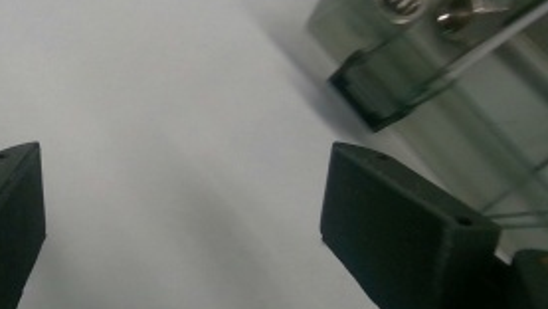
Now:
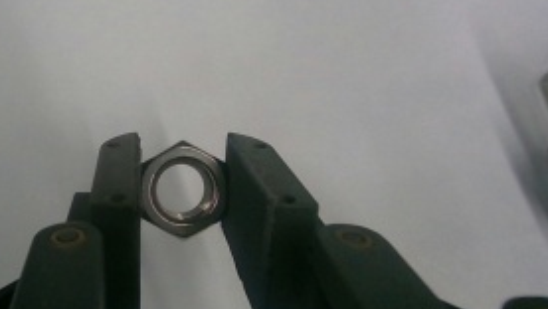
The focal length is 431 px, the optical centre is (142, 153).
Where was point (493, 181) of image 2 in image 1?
[298, 122]
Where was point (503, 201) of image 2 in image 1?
[311, 135]
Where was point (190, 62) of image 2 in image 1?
[16, 114]
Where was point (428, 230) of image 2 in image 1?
[256, 183]
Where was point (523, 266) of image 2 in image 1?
hidden
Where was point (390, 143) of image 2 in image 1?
[202, 121]
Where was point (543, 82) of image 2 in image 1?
[308, 27]
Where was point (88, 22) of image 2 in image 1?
out of view
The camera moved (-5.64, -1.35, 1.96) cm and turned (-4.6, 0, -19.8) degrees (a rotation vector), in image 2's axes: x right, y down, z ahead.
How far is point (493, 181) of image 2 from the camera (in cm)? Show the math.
Same point in image 1: (298, 122)
Lens distortion: small
Without the rotation = (298, 122) rotated by (4.6, 0, 19.8) degrees = (306, 143)
Disparity in x = 306 − 493 = -187 px
Pixels from centre = 306 − 142 = 164 px
Depth = (focal length × move right − pixels from centre × move ahead) ÷ disparity = (431 × (-5.64) − 164 × 1.96) ÷ (-187) = (-2430.84 − 321.44) ÷ (-187) = -2752.28 ÷ (-187) = 14.7 cm
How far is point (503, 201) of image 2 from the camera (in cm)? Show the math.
Same point in image 1: (311, 135)
Lens distortion: small
Without the rotation = (311, 135) rotated by (4.6, 0, 19.8) degrees = (313, 159)
Disparity in x = 313 − 503 = -190 px
Pixels from centre = 313 − 142 = 171 px
Depth = (focal length × move right − pixels from centre × move ahead) ÷ disparity = (431 × (-5.64) − 171 × 1.96) ÷ (-190) = (-2430.84 − 335.16) ÷ (-190) = -2766 ÷ (-190) = 14.6 cm
